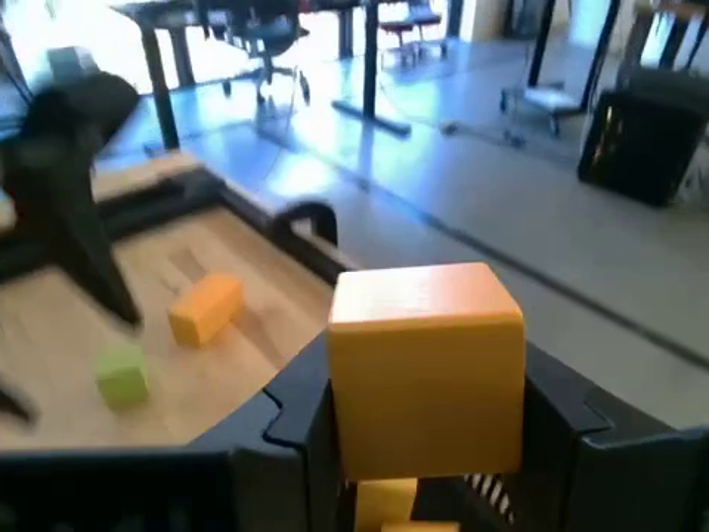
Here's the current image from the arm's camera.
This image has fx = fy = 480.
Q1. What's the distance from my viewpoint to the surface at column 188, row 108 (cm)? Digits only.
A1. 343

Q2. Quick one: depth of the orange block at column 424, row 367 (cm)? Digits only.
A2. 8

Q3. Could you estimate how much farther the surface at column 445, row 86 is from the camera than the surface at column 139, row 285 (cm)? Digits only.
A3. 357

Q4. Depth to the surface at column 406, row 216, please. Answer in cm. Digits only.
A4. 231

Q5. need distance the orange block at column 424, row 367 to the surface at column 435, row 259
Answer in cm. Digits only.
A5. 198

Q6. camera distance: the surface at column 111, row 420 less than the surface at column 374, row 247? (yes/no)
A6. Yes

